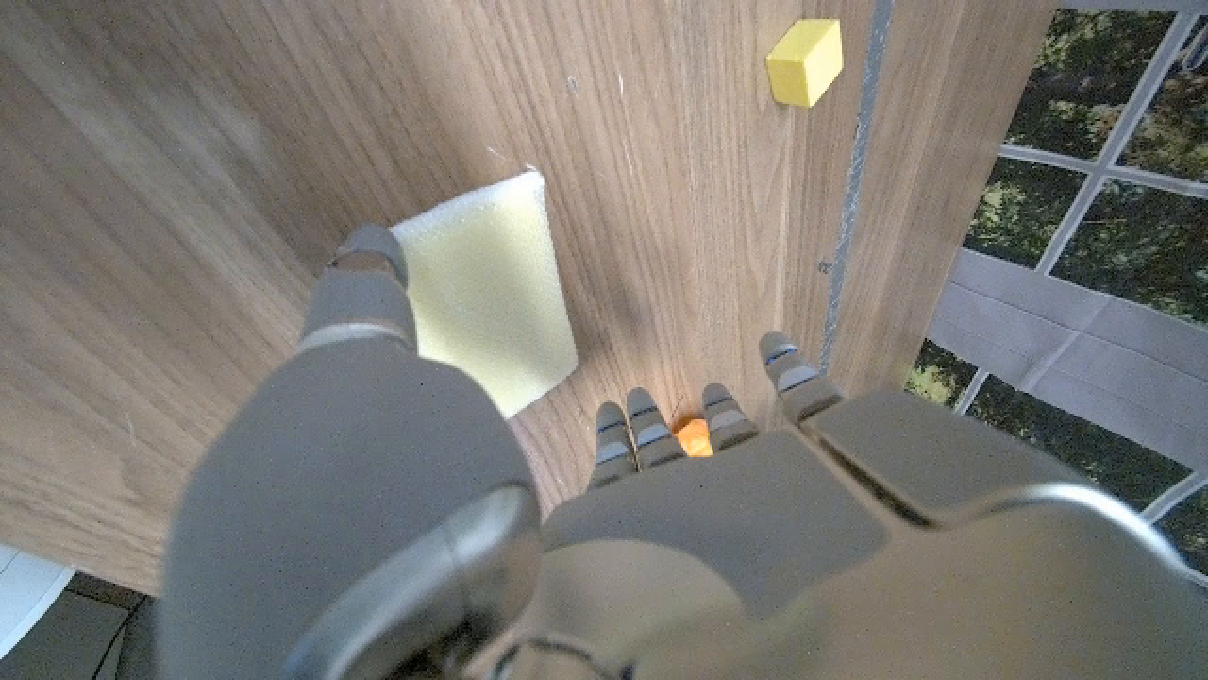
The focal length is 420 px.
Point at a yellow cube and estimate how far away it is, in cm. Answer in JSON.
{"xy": [805, 61], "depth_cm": 20.7}
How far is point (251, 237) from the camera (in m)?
0.141
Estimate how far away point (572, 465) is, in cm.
29.9
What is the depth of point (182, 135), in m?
0.122
